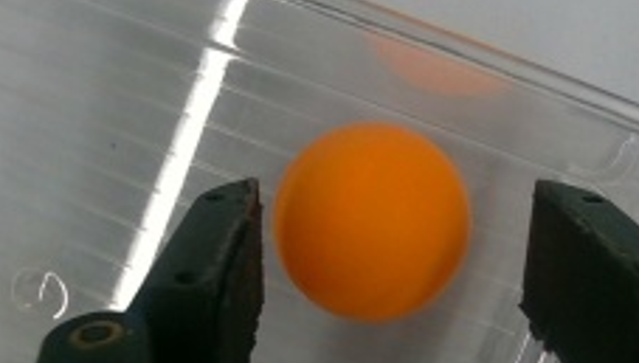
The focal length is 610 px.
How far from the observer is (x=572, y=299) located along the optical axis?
8.3 centimetres

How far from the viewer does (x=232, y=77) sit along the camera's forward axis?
0.157 metres

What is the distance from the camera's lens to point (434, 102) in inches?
5.93

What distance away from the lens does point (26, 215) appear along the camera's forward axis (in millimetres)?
167

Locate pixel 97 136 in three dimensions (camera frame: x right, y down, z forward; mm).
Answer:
(-58, -12, 163)

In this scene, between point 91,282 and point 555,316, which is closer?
point 555,316

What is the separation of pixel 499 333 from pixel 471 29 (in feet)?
0.246

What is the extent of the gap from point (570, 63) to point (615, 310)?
8.9 centimetres

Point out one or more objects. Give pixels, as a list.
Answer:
- orange ball [375,220]

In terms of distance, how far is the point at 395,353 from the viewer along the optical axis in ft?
0.500

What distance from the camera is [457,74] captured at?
5.89 inches

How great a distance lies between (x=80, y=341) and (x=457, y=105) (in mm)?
109

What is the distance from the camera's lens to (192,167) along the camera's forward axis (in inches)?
6.27

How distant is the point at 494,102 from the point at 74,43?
11.0 centimetres

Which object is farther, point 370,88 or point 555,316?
point 370,88

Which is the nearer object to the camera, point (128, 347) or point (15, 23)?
point (128, 347)

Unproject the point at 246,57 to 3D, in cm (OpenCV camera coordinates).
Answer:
(-1.8, -3.1, 15.7)

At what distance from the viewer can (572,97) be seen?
14.6 centimetres
